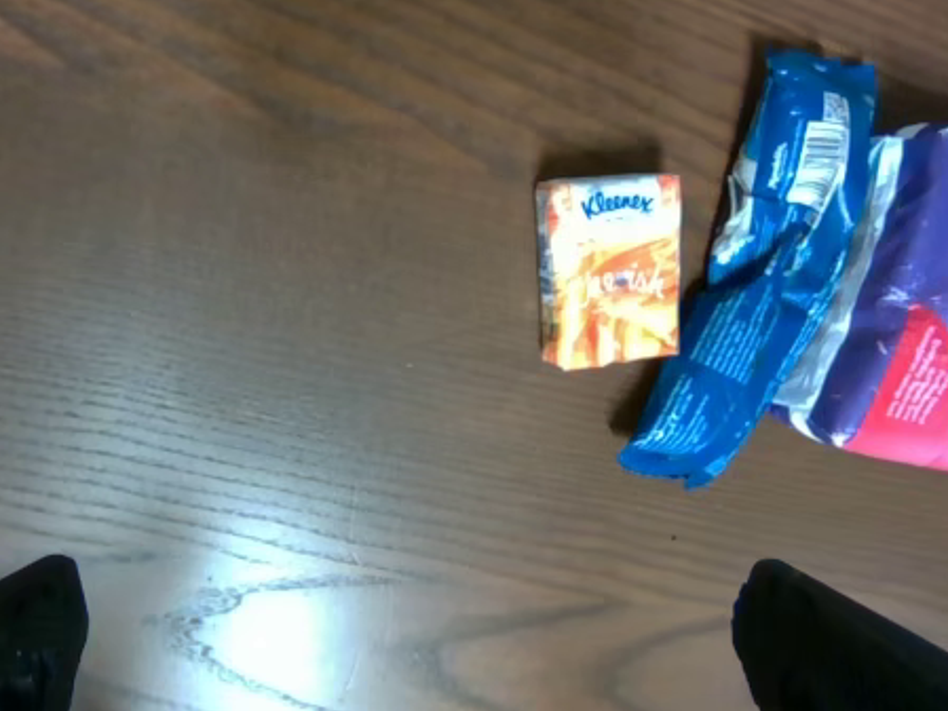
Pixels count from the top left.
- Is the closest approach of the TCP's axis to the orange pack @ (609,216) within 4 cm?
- no
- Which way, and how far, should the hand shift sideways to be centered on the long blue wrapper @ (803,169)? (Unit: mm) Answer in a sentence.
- Lining my fingers up with the long blue wrapper @ (803,169) takes a sideways move of 157 mm to the right.
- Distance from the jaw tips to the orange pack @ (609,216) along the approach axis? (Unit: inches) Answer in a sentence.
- Looking down the gripper's axis, the fingertips are behind the orange pack @ (609,216) by 7.3 in.
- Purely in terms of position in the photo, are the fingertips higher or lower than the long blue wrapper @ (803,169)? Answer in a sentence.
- The fingertips are lower in the photo.
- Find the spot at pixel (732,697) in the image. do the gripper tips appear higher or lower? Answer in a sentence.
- The gripper tips are higher in the image.
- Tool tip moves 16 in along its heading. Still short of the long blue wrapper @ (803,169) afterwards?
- no
